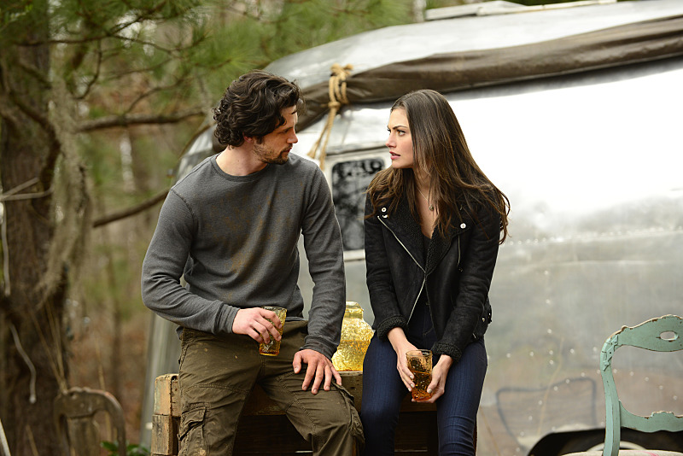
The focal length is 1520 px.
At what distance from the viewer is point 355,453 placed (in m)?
5.25

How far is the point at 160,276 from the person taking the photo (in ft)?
17.6

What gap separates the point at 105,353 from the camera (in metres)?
31.5

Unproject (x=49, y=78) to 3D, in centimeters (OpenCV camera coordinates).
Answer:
(-219, -113, 1138)

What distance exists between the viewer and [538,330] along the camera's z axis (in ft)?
25.0

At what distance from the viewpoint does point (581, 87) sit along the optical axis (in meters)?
7.95

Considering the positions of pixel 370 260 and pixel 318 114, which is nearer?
pixel 370 260

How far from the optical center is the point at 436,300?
19.0 feet

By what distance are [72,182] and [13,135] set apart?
1.33m

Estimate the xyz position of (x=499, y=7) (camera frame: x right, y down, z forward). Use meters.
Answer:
(1.00, -1.41, 9.66)

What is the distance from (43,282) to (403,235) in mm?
5930

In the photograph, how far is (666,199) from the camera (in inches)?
291

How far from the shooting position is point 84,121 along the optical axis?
43.7 ft

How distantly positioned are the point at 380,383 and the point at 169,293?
0.86 meters

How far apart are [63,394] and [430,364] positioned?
19.9 ft

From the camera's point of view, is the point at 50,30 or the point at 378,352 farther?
the point at 50,30

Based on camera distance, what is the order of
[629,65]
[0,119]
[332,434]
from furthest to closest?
[0,119], [629,65], [332,434]

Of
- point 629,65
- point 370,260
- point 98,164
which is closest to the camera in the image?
point 370,260

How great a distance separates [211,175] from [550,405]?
103 inches

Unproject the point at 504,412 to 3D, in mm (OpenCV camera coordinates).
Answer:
(817, 924, 7609)

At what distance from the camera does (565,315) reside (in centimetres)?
755

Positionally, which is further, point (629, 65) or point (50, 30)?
point (50, 30)

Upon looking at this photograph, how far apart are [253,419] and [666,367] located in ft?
6.85
